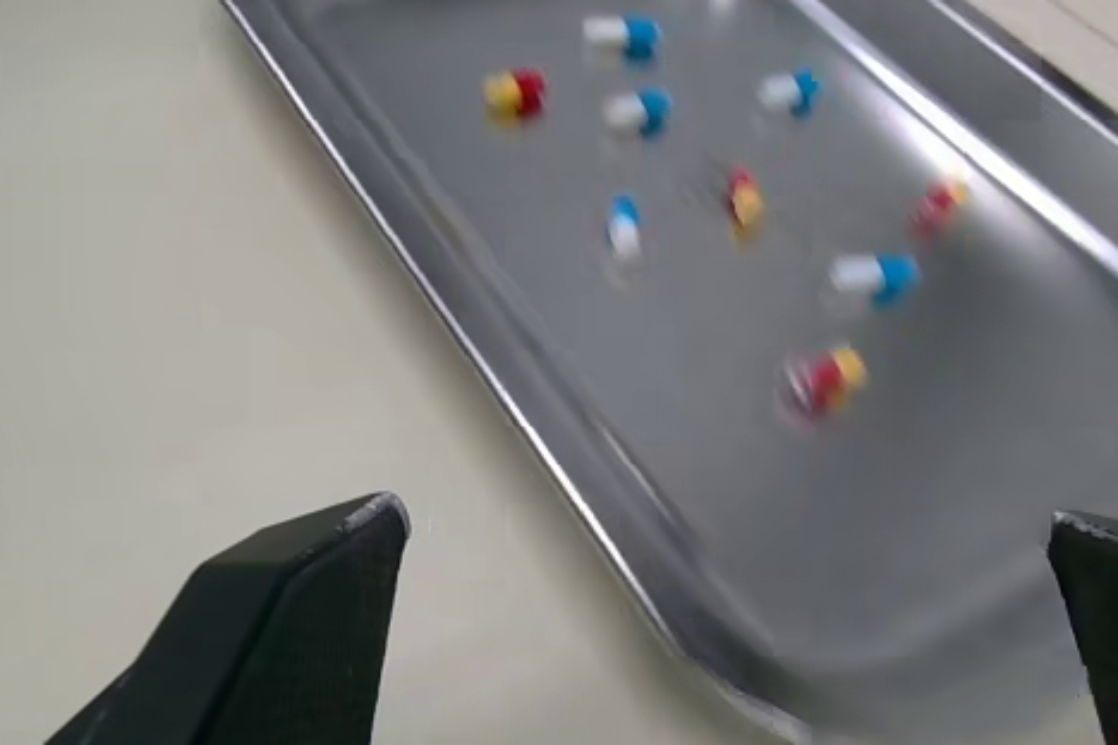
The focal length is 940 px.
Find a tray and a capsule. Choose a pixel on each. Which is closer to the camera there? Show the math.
Tray: pixel (1114, 346), depth ≈ 24.6 cm
Capsule: pixel (635, 34), depth ≈ 28.9 cm
Depths: 24.6 < 28.9
Closer: tray
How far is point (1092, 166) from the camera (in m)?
0.266
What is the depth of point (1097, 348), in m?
0.245
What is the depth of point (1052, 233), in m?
0.270
